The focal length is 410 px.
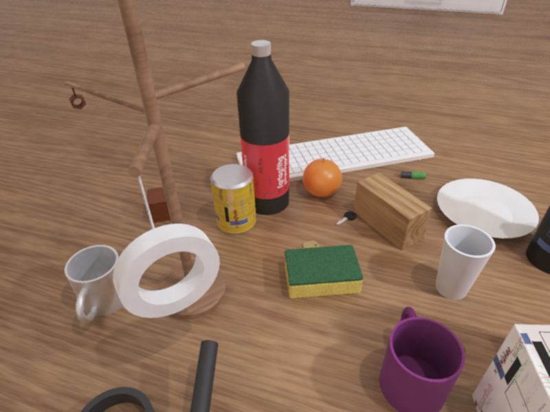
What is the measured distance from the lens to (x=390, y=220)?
0.706 m

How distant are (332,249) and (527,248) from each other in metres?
0.338

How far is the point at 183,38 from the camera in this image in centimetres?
165.6

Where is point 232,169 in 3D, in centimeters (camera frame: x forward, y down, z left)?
(71.7, -6.4, 7.4)

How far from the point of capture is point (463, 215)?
77.2cm

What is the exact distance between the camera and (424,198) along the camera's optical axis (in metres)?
0.821

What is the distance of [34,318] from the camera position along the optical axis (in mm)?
615

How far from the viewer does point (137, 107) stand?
0.456 meters

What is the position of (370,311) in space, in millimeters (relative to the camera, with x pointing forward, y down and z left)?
(612, 159, -143)

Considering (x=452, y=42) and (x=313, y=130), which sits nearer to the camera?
(x=313, y=130)

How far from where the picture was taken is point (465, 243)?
0.616m

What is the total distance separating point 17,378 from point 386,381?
1.576ft

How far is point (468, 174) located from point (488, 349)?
17.17 inches

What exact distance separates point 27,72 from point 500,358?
1.587 meters

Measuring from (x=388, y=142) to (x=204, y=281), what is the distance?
0.637 m

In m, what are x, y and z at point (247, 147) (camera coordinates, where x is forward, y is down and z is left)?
(0.707, -0.101, 0.047)

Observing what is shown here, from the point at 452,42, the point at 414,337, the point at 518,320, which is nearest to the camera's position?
the point at 414,337

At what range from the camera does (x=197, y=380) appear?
0.467 meters

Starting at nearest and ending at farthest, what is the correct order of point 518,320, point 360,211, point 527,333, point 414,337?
point 527,333 < point 414,337 < point 518,320 < point 360,211

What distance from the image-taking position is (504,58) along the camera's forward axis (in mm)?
1409

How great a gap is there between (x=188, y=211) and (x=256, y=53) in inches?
13.20
